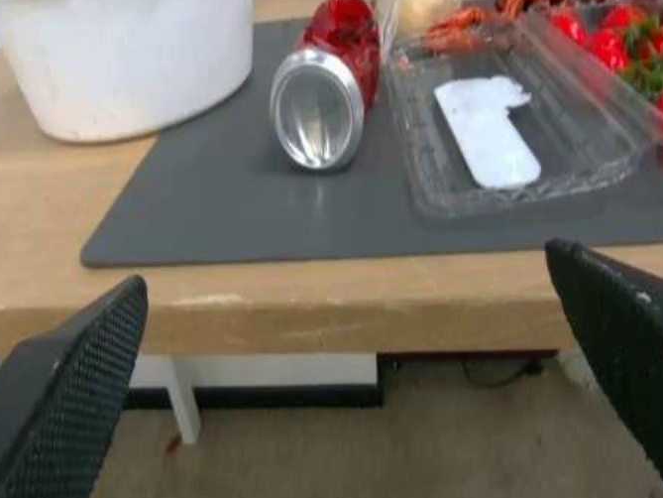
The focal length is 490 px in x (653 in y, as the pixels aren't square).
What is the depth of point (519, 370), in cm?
118.3
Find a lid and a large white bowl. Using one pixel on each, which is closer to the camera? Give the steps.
Lid: pixel (318, 109), depth: about 27.7 cm
Large white bowl: pixel (126, 30), depth: about 32.8 cm
Compare the depths: 27.7 < 32.8
Closer: lid
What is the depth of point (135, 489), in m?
1.05
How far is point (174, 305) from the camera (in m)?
0.23
